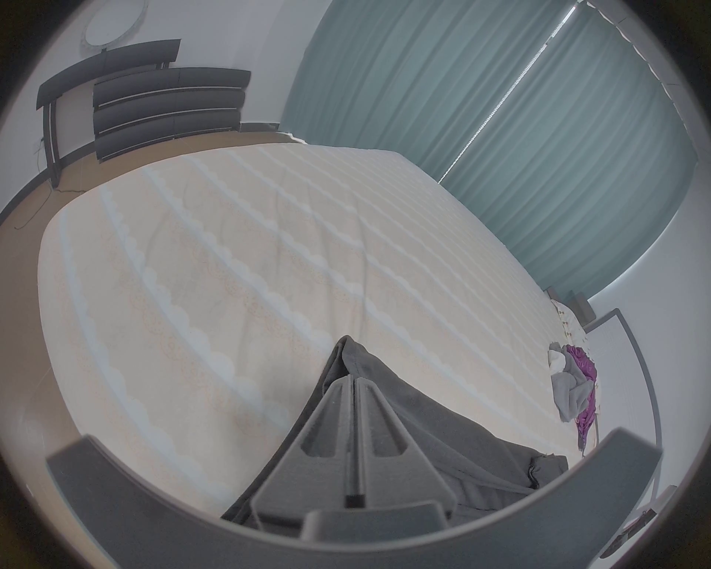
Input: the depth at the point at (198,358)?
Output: 4.7 inches.
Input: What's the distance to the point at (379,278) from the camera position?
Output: 10.7 inches, roughly.
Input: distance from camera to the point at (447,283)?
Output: The depth is 14.1 inches.
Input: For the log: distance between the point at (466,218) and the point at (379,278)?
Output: approx 31.9 inches
